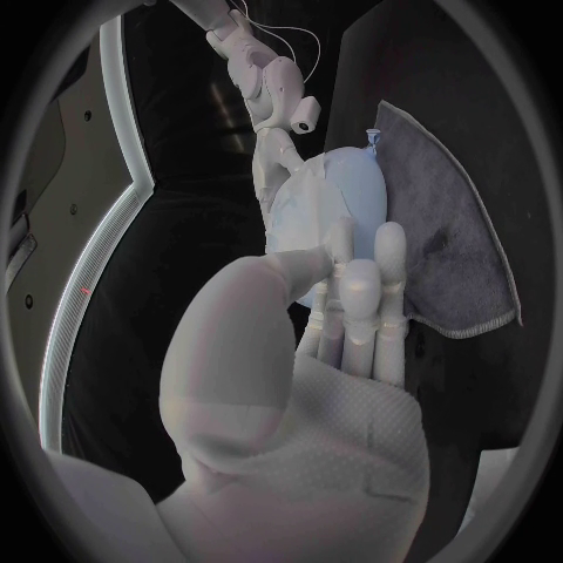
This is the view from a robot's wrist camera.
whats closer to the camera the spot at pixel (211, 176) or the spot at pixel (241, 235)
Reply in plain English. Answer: The spot at pixel (241, 235) is nearer.
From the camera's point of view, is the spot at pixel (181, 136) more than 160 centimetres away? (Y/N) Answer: N.
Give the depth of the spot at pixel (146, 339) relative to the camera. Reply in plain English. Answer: The depth is 67.3 centimetres.
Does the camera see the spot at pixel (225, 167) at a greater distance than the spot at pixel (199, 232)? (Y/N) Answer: Y.
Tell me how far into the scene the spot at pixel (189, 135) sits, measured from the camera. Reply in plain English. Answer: The camera is 94.9 centimetres from the spot at pixel (189, 135).
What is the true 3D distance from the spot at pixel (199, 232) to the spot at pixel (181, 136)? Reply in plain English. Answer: About 74.7 centimetres.
